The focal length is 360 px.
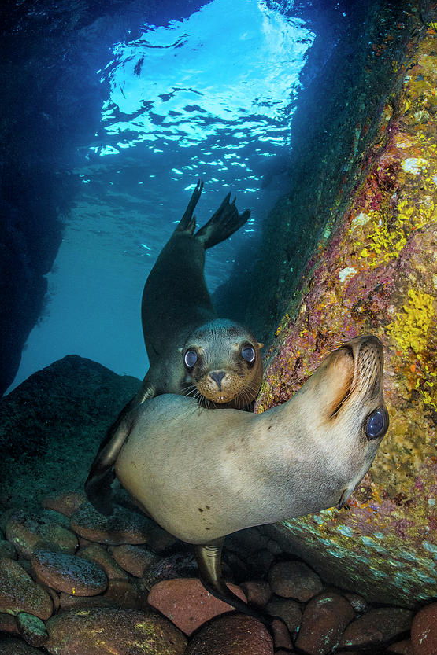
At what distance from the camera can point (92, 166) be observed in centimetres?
1672

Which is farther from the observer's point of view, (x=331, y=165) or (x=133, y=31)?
(x=133, y=31)

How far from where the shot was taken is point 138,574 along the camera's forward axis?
290 cm

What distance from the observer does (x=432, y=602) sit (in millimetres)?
2293

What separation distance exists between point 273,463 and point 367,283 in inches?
44.6

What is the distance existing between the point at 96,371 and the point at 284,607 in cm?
461

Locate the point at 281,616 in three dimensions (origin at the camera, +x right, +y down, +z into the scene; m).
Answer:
(0.48, 2.19, 2.67)

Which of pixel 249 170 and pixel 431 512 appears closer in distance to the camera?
pixel 431 512

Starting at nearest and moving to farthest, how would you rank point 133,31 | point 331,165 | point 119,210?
point 331,165
point 133,31
point 119,210

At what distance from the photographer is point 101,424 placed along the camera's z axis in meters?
5.24

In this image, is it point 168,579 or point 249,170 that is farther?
point 249,170

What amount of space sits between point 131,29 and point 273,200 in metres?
7.15

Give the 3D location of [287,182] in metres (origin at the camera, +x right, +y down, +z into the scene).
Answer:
(2.21, -4.62, 11.47)

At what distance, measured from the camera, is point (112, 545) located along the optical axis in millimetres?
3177

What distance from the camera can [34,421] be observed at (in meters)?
4.62

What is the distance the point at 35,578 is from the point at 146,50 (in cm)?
1186

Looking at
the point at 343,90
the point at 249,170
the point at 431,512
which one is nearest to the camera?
the point at 431,512

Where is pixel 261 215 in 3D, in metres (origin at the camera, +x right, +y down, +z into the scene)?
(1.91, -5.02, 16.11)

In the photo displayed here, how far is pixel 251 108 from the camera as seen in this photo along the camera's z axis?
11347 mm

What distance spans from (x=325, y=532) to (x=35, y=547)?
90.3 inches

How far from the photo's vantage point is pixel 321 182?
3.87m

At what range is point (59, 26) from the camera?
27.8 feet

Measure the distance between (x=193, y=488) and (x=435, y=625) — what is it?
1647 millimetres
